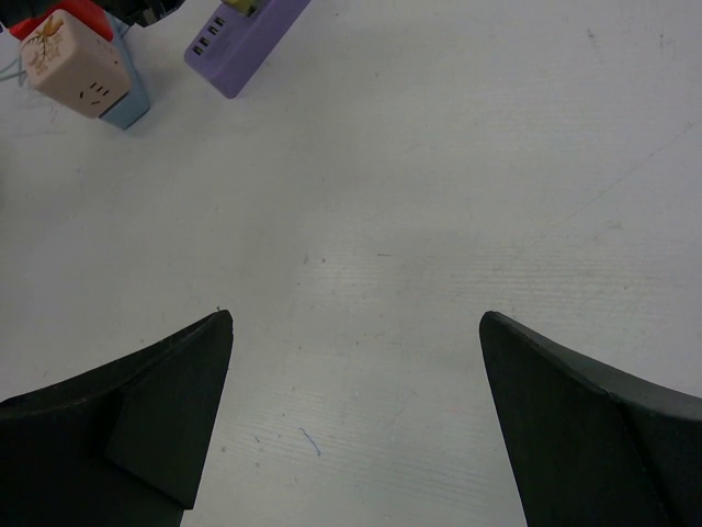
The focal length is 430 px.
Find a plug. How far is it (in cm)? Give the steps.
Position in the image: (74, 66)
Edges: (53, 98), (98, 35)
Size in the image = √((98 − 53)² + (98 − 35)²) = 77 px
Real size ≈ 6.6 cm
Distance = focal length × real size / size in the image = 430 × 6.6 / 77 = 36.9 cm
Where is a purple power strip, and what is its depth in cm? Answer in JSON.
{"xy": [230, 48], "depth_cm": 35.8}
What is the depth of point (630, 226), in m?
0.263
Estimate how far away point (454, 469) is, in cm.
27.3
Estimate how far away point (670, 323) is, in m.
0.247
